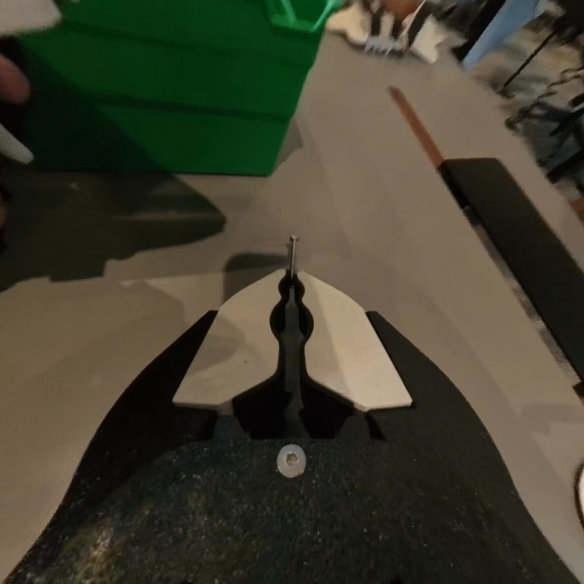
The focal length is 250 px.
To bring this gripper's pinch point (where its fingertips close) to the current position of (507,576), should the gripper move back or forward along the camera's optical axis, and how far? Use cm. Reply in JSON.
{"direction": "back", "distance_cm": 10.7}

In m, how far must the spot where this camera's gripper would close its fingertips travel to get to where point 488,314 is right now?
0.175

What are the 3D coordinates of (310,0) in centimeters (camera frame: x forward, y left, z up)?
(12.3, -0.9, 14.6)

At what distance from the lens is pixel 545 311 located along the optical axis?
0.220 metres

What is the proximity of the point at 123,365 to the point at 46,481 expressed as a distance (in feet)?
0.166

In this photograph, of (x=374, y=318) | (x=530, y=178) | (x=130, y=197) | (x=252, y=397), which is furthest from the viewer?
(x=530, y=178)

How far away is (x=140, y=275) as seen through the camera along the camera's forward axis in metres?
0.145

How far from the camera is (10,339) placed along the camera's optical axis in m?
0.118

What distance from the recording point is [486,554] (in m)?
0.038

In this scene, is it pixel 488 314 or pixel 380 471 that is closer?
pixel 380 471

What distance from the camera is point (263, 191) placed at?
0.191 meters

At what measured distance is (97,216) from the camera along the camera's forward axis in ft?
0.496

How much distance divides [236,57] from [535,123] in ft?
10.023

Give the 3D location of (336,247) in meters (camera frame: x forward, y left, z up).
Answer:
(0.189, -0.034, 0.034)

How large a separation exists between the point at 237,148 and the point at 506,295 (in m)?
0.251

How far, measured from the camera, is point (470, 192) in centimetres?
25.9

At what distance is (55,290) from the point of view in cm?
13.1

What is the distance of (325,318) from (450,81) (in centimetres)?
45.3

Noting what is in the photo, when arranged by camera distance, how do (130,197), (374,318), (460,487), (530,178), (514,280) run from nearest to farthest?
(460,487), (374,318), (130,197), (514,280), (530,178)

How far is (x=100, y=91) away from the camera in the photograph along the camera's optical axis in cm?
11.6

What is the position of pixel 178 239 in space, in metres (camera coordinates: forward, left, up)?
(0.159, 0.074, 0.034)

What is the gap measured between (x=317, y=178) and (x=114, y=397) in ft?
0.676

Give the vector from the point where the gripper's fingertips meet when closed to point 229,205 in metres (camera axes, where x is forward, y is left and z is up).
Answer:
(0.035, 0.046, 0.053)

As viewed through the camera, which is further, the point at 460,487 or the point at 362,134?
the point at 362,134

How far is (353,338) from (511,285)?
0.239 metres

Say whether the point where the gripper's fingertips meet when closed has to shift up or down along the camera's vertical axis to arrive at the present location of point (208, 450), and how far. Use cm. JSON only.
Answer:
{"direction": "down", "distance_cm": 4.2}
